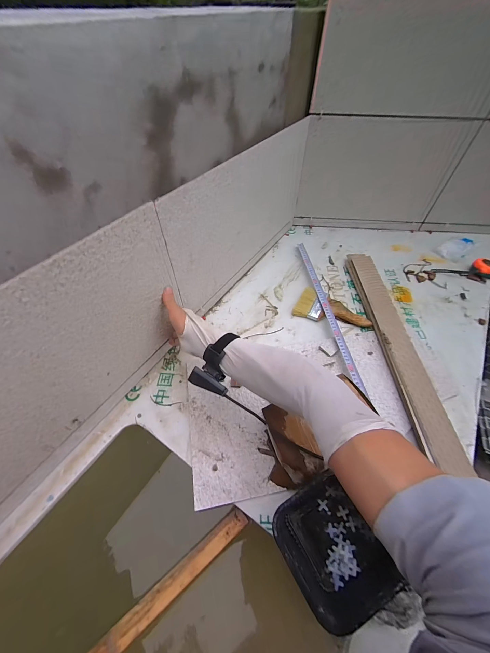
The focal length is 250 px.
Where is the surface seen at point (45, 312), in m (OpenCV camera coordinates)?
(-0.259, -0.018, 0.328)

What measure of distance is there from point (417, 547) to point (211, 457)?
0.372 m

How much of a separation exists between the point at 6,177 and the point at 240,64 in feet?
1.422

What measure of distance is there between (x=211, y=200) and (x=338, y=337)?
0.433 m

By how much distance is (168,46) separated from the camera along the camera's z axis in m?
0.338

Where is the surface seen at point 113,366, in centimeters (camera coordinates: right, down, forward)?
(-25.1, 7.7, 48.0)

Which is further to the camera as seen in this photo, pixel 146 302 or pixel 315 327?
pixel 315 327

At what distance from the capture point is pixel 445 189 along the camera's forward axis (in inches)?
30.35

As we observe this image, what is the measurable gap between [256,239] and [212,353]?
1.585 ft

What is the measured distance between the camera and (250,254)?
792mm

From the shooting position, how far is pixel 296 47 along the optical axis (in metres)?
0.548

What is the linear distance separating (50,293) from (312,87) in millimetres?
791

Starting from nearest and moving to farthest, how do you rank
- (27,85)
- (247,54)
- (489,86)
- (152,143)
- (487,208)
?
(27,85), (152,143), (247,54), (489,86), (487,208)

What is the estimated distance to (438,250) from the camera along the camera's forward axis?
2.641 ft

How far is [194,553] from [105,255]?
0.498 metres

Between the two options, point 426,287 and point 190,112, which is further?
point 426,287

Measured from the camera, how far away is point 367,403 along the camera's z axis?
45.4 cm

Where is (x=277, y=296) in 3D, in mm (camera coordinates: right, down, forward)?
(100, -90, 761)

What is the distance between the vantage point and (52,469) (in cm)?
47.8

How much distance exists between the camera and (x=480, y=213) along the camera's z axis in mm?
772

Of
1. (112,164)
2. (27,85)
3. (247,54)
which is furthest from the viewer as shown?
(247,54)

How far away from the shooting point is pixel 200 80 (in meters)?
0.400
